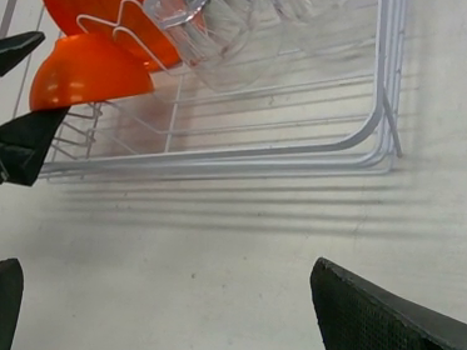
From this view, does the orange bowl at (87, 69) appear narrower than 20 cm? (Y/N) Y
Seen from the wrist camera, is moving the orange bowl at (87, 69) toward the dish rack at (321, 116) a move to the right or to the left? right
